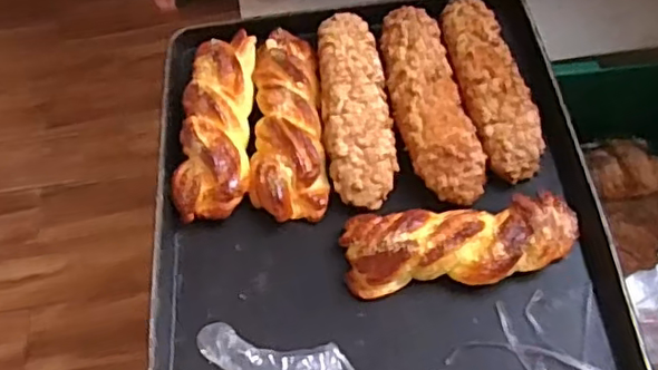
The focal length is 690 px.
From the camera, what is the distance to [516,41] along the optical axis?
0.731 m

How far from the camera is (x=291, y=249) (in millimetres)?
648

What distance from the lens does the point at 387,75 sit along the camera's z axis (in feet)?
2.300

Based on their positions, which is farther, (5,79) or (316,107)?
(5,79)

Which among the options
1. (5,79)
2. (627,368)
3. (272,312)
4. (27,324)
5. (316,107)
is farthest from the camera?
(5,79)

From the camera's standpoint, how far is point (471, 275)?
594mm

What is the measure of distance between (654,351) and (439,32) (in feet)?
1.327

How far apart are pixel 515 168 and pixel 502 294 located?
0.119m

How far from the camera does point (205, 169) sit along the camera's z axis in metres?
0.655

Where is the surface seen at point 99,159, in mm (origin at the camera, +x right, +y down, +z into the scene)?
(-508, -56, 1526)

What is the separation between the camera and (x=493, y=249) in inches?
23.03

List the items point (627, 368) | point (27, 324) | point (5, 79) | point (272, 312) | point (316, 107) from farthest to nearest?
point (5, 79) > point (27, 324) > point (316, 107) > point (272, 312) > point (627, 368)

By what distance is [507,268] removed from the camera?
1.926 ft

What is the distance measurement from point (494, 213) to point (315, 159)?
17.5cm

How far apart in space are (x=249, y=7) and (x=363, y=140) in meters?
0.326

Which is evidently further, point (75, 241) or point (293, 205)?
point (75, 241)

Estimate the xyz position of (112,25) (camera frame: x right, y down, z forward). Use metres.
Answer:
(-0.576, -0.425, 1.829)

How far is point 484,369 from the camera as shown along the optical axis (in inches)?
22.52

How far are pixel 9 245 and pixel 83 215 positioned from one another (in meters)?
0.174

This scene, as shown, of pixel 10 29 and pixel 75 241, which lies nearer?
pixel 75 241

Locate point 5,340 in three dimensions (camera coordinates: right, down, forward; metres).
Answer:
(-0.658, 0.316, 1.400)

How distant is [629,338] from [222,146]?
39.4 centimetres

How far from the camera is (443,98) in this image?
2.186 feet
